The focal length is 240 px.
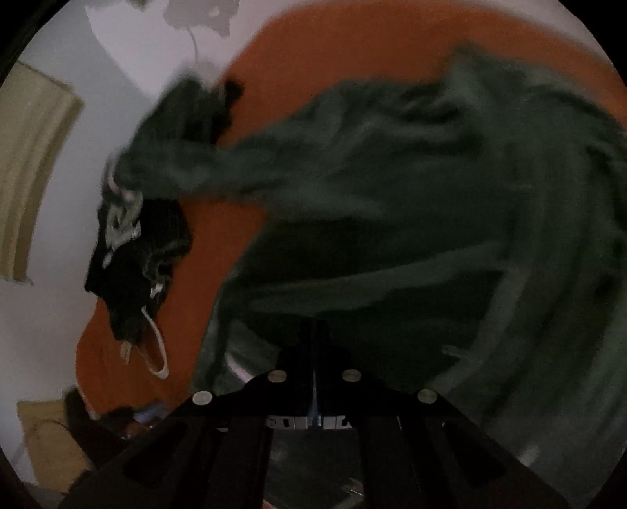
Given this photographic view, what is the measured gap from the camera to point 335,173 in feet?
0.741

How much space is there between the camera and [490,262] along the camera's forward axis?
0.154 metres

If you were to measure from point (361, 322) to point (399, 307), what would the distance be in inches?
1.32

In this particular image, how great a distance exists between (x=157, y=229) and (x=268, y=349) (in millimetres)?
277

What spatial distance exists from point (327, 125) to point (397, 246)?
0.523 feet

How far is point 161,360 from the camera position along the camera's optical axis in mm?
320

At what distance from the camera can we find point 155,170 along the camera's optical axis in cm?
29.5

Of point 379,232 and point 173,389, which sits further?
point 173,389

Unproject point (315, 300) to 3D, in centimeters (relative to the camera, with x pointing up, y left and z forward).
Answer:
(-3.3, -0.1, 21.0)

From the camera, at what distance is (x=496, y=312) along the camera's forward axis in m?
0.144

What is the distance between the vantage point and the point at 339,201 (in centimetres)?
21.7

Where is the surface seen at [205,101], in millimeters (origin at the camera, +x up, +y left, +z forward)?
(320, 213, 363)

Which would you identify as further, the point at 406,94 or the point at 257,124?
the point at 257,124

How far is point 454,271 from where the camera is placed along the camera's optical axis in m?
0.166

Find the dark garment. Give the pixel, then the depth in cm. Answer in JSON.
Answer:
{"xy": [136, 255], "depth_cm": 31.2}

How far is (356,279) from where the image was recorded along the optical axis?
19.8 centimetres

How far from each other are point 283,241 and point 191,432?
0.652 ft

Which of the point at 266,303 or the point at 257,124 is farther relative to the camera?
the point at 257,124
